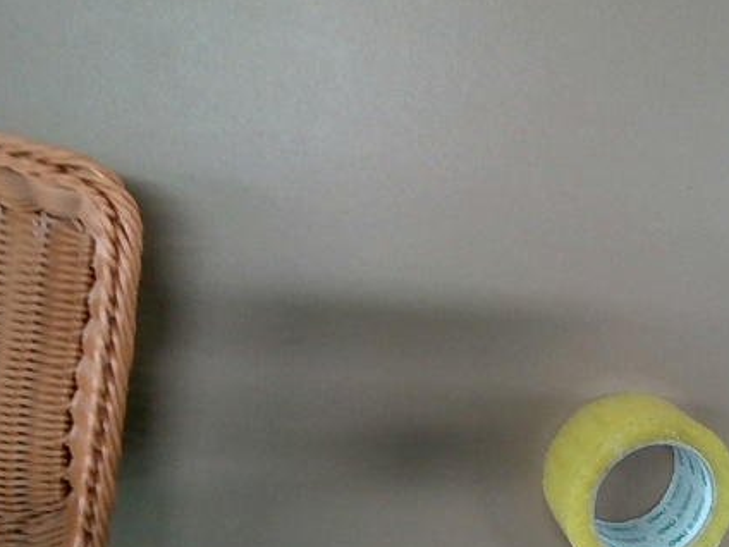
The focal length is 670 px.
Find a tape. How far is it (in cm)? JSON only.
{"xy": [664, 540], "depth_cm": 40.8}
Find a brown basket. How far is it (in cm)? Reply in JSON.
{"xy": [16, 231], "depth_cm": 34.3}
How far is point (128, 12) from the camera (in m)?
0.332
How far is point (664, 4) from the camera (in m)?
0.379
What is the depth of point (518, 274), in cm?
39.5
